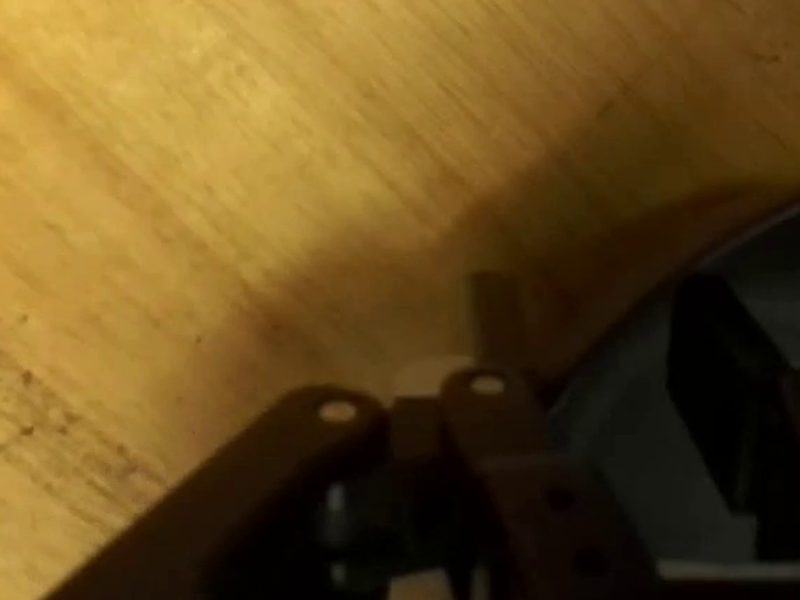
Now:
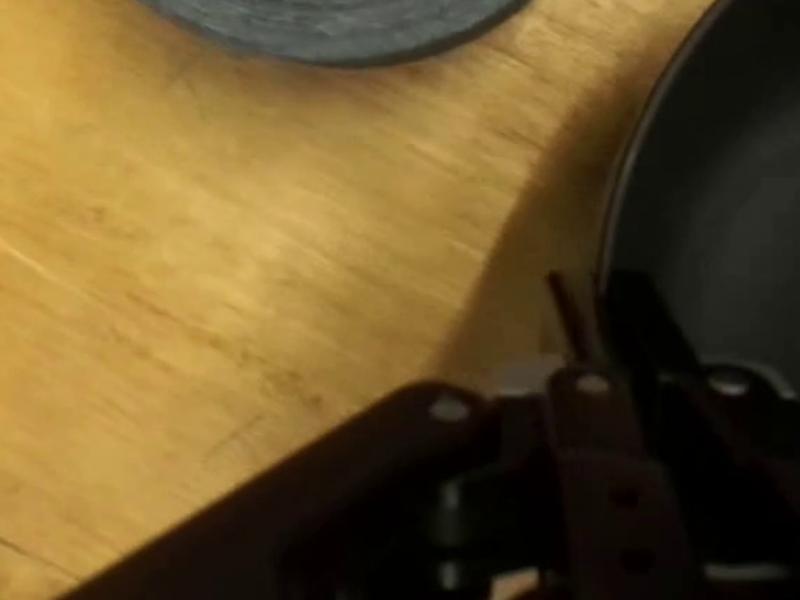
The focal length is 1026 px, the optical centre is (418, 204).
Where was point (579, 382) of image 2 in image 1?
on the gripper
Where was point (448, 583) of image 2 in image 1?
on the gripper
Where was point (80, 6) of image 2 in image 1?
out of view
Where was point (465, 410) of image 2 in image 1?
on the gripper
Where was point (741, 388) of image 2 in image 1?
on the gripper
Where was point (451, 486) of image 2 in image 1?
on the gripper
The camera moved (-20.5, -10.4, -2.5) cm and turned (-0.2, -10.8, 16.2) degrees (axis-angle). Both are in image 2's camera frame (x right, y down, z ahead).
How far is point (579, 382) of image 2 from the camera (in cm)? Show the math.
Match in image 1: it moves with the camera, so can't triangulate
Depth ≈ 12.7 cm
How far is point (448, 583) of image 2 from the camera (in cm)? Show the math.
Match in image 1: it moves with the camera, so can't triangulate
Depth ≈ 12.2 cm
